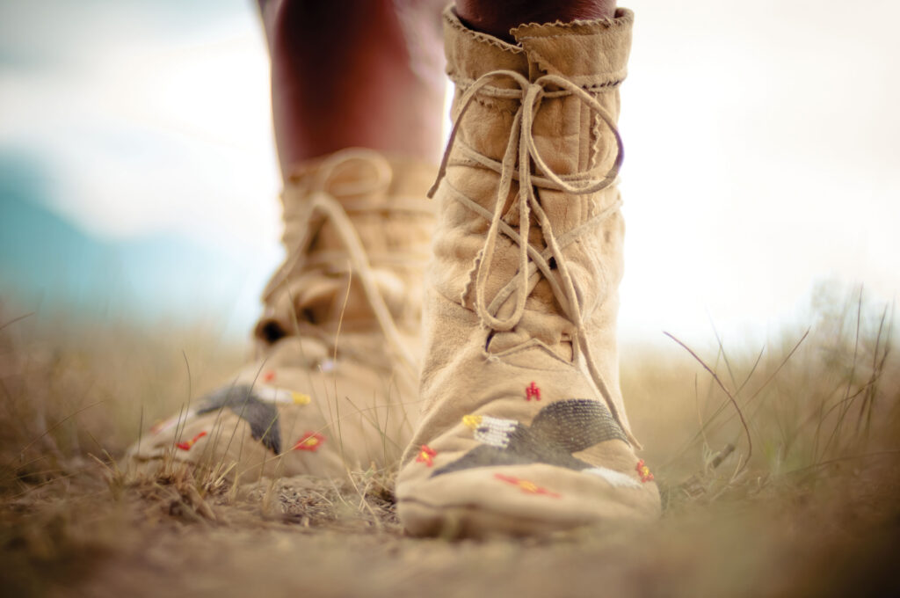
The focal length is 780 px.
The camera's distance to the white beadwork @ (613, 477) comes out to 0.299 metres.
Comparing how far pixel (460, 491) and pixel (504, 242) are from the camera, the nearer is pixel (460, 491).
Measured point to point, the white beadwork @ (613, 477) and pixel (610, 140) are 0.150 metres apart.
The estimated depth of pixel (610, 140) from the camera is 0.353 metres.
The depth at pixel (558, 69) is 0.333 metres.
As the crow flies, pixel (460, 491) to pixel (504, 242) is 0.119 metres.
